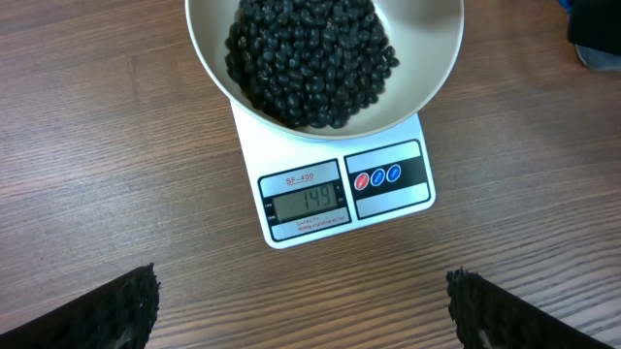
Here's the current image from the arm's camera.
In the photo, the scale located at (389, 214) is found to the right of the gripper.
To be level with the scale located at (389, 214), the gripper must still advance 15.7 cm.
